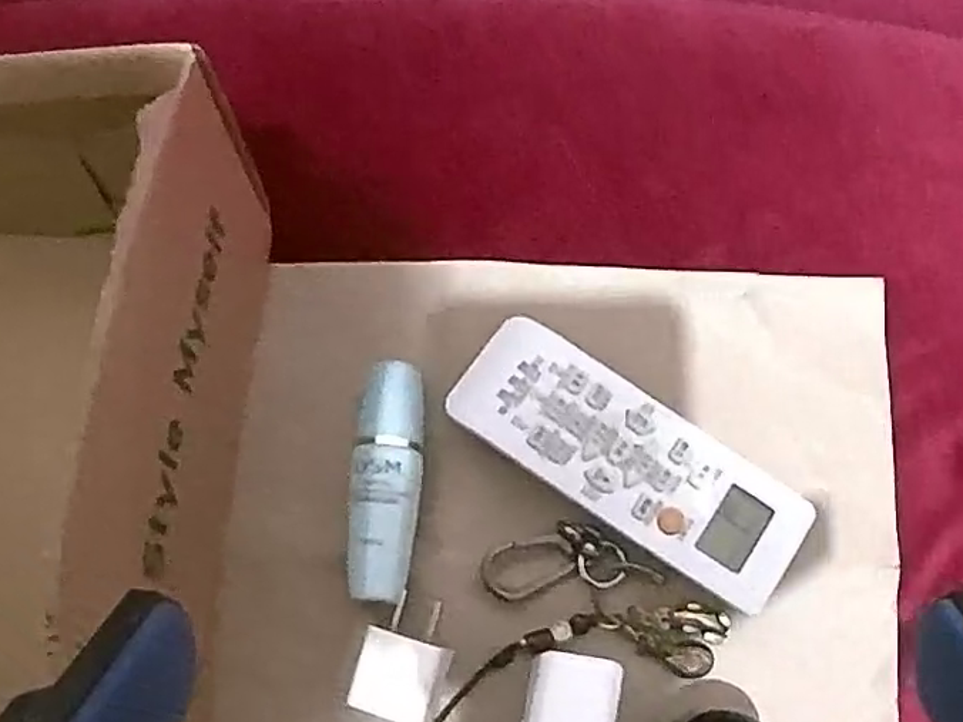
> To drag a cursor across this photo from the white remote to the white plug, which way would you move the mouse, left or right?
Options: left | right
left
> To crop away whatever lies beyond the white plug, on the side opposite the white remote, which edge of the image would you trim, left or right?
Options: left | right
left
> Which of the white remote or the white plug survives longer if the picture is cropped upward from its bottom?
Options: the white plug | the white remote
the white remote
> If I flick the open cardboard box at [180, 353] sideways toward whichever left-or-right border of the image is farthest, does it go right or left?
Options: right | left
right
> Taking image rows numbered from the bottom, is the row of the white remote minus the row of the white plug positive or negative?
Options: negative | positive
positive
